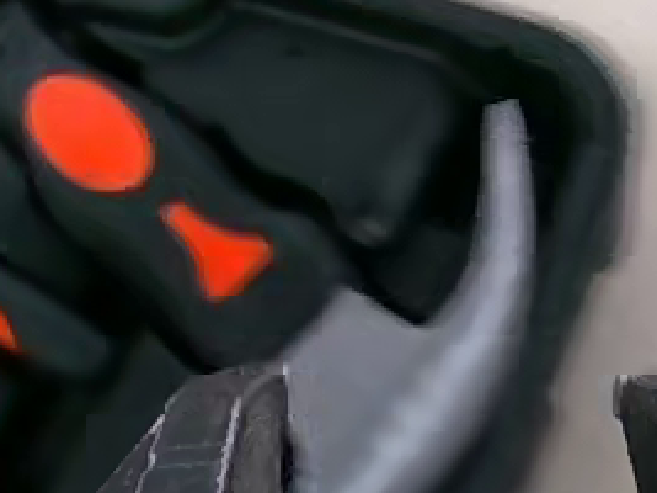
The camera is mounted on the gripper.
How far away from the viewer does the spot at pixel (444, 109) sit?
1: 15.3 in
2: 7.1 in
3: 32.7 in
2

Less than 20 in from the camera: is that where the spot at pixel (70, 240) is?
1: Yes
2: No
1

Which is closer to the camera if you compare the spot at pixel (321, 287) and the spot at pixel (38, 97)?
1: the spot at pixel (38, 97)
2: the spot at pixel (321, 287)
2

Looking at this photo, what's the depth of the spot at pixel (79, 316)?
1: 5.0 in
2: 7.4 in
2

